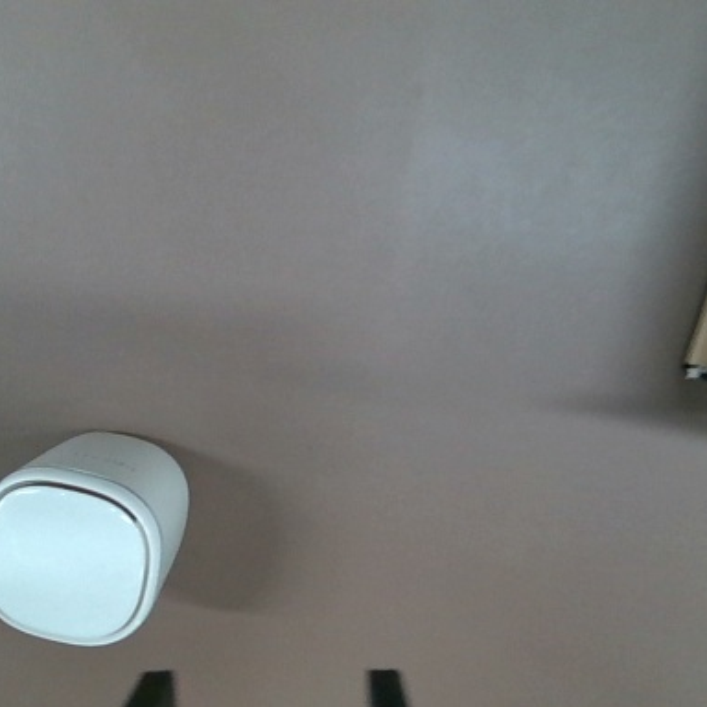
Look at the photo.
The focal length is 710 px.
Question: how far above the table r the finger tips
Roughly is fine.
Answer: The drop is 45 centimetres.

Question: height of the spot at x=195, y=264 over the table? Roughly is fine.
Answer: Its height is 0 centimetres.

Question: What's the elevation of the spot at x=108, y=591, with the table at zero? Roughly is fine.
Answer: Its height is 13 centimetres.

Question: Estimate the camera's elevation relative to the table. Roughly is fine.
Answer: It's 59 centimetres up.

